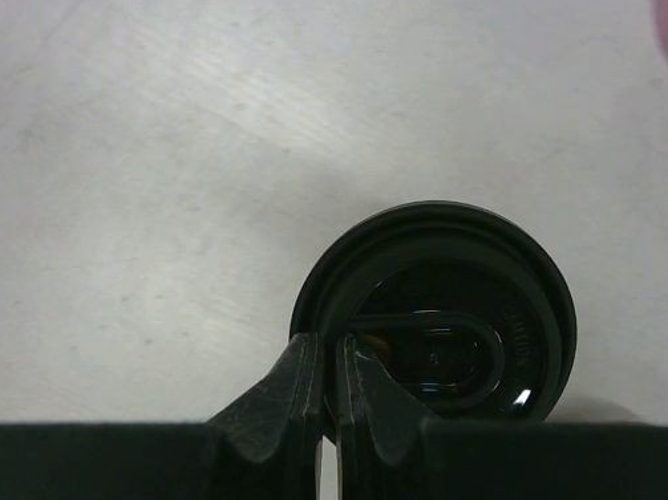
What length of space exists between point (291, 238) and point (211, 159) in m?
0.06

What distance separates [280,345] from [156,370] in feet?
0.22

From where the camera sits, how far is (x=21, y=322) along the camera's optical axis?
268 millimetres

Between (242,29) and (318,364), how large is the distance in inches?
7.49

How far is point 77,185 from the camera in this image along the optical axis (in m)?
0.26

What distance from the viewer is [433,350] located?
0.16 m

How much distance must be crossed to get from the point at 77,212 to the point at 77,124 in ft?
0.14

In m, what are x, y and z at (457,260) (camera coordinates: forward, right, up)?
(0.157, 0.037, -0.003)

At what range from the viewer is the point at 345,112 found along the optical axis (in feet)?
0.85

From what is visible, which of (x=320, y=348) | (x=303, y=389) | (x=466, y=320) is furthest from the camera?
(x=466, y=320)

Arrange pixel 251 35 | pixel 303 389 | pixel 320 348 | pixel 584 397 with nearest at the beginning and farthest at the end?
pixel 303 389 → pixel 320 348 → pixel 251 35 → pixel 584 397

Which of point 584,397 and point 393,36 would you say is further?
point 584,397

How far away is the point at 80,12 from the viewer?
247 millimetres

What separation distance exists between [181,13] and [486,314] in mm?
199

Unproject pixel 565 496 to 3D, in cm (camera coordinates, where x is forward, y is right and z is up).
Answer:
(3.0, 1.3, -1.4)

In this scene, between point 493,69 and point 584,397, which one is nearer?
point 493,69

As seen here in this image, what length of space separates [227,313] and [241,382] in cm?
3.8

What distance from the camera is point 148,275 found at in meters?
0.27

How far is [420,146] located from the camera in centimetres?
26.2

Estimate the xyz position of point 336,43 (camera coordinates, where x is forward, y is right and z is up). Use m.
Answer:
(0.253, 0.001, 0.100)

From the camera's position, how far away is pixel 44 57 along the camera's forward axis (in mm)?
250

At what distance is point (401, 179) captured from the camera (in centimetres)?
26.4
